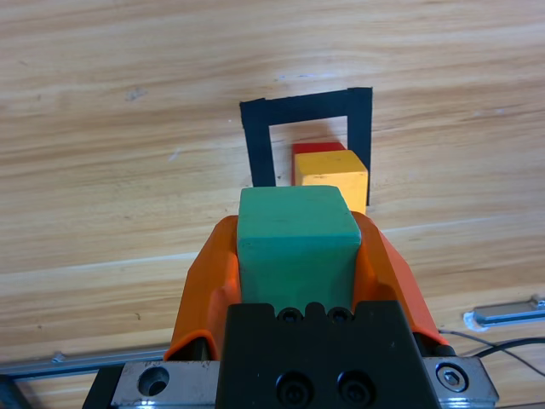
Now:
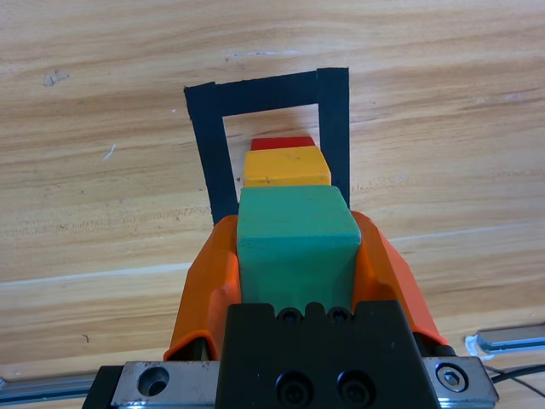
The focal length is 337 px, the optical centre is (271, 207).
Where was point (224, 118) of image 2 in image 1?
[270, 127]
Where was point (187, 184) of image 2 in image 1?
[236, 181]
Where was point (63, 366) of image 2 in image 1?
[114, 342]
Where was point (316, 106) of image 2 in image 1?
[345, 117]
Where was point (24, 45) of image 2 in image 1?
[114, 68]
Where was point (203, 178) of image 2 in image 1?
[249, 176]
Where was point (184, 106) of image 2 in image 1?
[238, 117]
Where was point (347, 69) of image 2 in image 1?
[371, 88]
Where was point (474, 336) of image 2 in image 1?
[471, 313]
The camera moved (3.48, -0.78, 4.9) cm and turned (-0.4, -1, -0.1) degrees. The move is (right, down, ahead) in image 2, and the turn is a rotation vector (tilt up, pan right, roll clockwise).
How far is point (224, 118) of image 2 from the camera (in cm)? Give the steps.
Match in image 1: (270, 127)
Lens distortion: small
Without the rotation = (270, 127) rotated by (0.4, 1, 0.1) degrees = (276, 125)
Disparity in x = 276 − 224 = 52 px
Pixels from centre = 276 − 271 = 5 px
Depth = (focal length × move right − pixels from centre × move ahead) ÷ disparity = (337 × 3.48 − 5 × 4.9) ÷ 52 = (1172.76 − 24.5) ÷ 52 = 1148.26 ÷ 52 = 22.1 cm
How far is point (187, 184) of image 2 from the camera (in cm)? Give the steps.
Match in image 1: (236, 181)
Lens distortion: small
Without the rotation = (236, 181) rotated by (0.4, 1, 0.1) degrees = (242, 179)
Disparity in x = 242 − 187 = 55 px
Pixels from centre = 242 − 271 = -29 px
Depth = (focal length × move right − pixels from centre × move ahead) ÷ disparity = (337 × 3.48 − (-29) × 4.9) ÷ 55 = (1172.76 − (-142.1)) ÷ 55 = 1314.86 ÷ 55 = 23.9 cm
